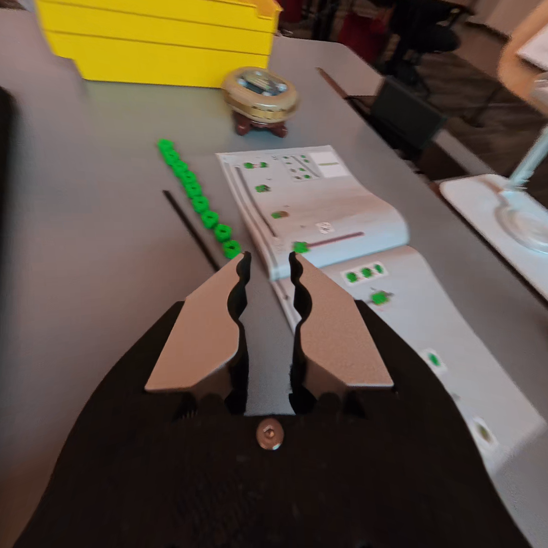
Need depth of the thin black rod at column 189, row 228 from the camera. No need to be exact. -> 23 centimeters
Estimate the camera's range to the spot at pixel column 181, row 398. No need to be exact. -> 6 centimeters
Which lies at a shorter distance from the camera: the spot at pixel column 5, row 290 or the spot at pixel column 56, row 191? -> the spot at pixel column 5, row 290
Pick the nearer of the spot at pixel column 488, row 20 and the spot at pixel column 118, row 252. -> the spot at pixel column 118, row 252
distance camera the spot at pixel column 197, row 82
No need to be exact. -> 37 centimeters
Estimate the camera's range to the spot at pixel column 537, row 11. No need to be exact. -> 24 centimeters
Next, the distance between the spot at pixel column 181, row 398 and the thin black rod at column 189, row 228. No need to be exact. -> 20 centimeters
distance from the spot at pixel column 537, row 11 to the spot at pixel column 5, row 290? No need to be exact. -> 56 centimeters
